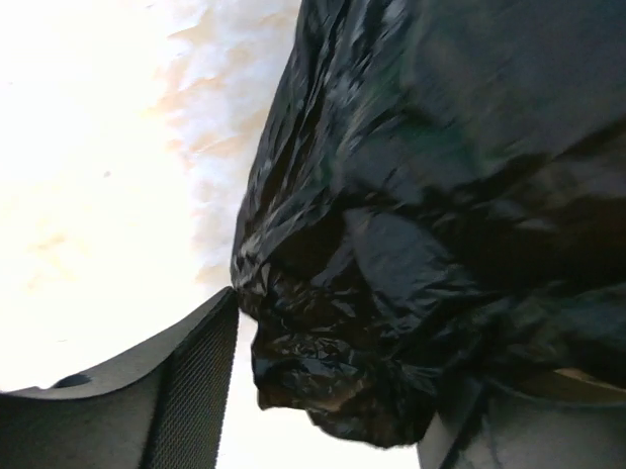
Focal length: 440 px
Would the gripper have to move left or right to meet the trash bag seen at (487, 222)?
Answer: right
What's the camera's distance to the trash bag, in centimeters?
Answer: 9.3
